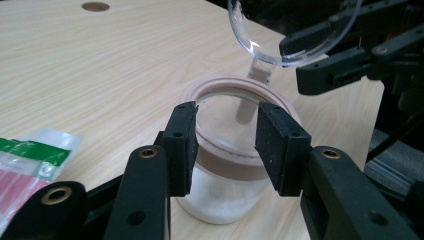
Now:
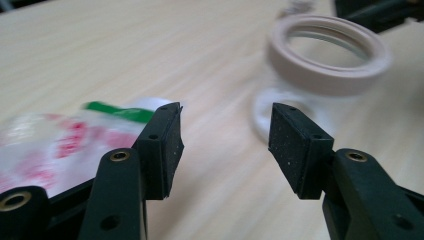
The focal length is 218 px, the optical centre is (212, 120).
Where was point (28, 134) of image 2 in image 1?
out of view
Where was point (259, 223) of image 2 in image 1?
out of view
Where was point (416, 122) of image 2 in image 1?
hidden
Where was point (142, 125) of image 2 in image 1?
[36, 162]
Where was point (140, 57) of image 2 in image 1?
[65, 79]
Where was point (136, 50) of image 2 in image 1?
[62, 71]
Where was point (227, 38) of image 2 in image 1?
[163, 64]
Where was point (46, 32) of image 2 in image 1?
out of view
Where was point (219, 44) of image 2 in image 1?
[154, 70]
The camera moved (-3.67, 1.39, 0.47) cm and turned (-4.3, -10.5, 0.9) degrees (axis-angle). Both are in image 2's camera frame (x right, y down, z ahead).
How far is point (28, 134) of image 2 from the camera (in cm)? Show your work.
Same point in image 1: out of view, so can't triangulate
Estimated depth ≈ 15.8 cm
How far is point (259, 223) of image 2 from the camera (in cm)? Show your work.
Same point in image 1: out of view, so can't triangulate
Estimated depth ≈ 16.2 cm
